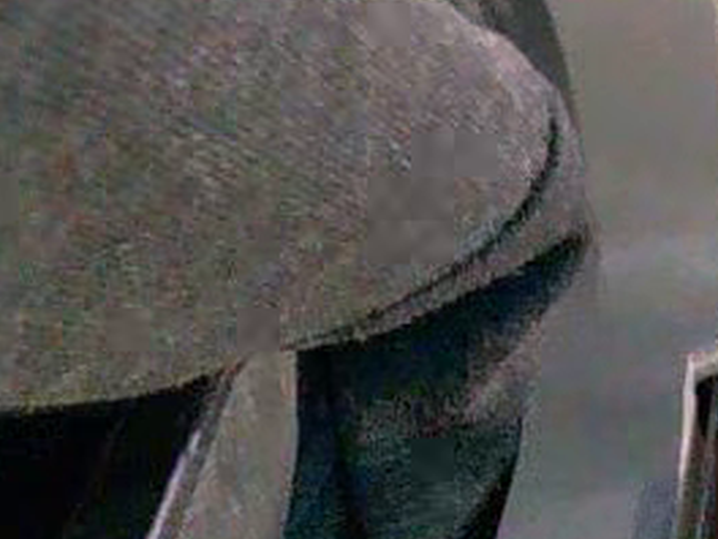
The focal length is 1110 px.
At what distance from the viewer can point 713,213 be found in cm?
37.0

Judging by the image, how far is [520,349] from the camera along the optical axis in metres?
0.118

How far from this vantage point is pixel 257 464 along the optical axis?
83 mm

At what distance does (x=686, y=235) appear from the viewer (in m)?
0.382

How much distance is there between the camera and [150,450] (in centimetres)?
7.5

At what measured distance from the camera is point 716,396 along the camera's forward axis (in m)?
0.399

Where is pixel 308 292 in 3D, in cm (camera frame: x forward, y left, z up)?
(7.6, 0.3, -0.1)

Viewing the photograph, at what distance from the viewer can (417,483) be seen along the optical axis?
4.90 inches

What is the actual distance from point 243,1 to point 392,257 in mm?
25

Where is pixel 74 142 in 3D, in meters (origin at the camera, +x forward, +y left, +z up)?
(0.058, 0.014, 0.007)

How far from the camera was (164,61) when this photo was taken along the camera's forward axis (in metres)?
0.059

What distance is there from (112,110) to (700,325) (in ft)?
1.201

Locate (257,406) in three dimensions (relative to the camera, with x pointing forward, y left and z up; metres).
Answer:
(0.082, 0.007, -0.010)

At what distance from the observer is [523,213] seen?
9.8 cm

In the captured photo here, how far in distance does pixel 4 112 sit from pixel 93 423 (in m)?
0.027
